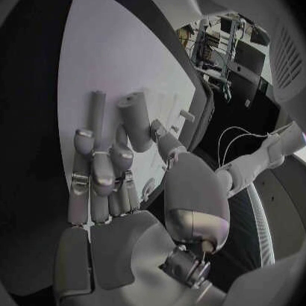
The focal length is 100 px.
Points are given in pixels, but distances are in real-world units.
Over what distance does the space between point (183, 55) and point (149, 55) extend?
4.40 inches

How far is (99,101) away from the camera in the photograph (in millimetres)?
80

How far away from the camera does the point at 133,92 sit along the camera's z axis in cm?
12.4

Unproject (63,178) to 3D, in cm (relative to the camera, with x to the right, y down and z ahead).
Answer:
(-11.2, 2.5, 9.1)

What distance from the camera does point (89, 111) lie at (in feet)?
0.287

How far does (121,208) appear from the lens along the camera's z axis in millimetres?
85

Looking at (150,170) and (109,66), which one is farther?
(150,170)

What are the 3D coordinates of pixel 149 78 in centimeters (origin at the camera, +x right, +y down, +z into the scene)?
(-0.3, -8.8, 13.4)

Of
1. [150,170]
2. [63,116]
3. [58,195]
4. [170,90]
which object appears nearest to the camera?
[63,116]

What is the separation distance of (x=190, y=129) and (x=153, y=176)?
0.324m

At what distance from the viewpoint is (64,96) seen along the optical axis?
2.39 inches

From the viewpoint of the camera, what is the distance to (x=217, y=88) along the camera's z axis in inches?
43.64

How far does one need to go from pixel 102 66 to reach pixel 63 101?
0.047 metres

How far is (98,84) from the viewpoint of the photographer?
0.270 ft

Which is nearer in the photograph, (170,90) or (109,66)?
(109,66)

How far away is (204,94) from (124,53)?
0.532 m

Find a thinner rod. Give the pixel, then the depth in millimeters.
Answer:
(97, 110), 82 millimeters

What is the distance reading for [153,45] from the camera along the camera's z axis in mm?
110

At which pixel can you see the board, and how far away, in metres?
(113, 50), 0.076 metres
